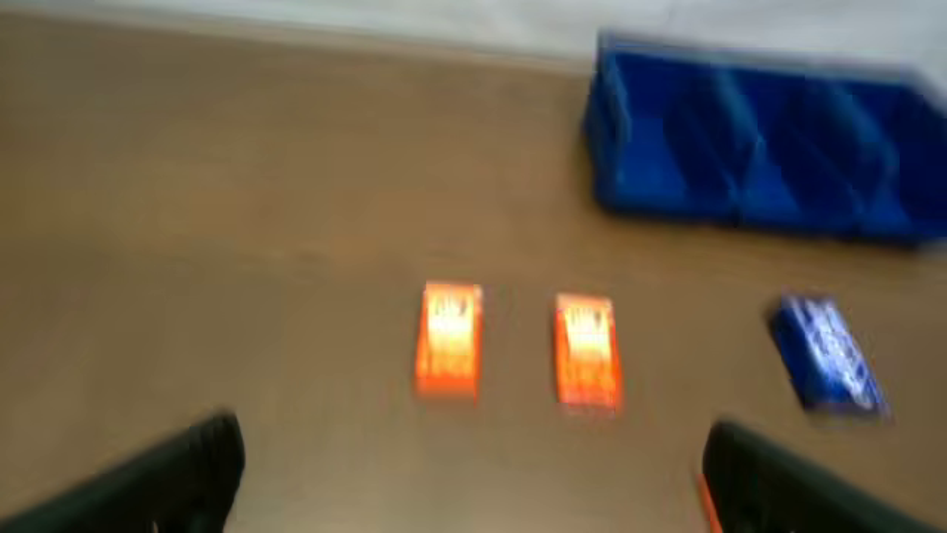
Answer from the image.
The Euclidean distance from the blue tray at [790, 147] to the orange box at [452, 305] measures 35 cm.
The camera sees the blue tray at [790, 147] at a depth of 43 cm.
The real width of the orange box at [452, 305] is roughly 4 cm.
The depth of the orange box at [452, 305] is 31 cm.
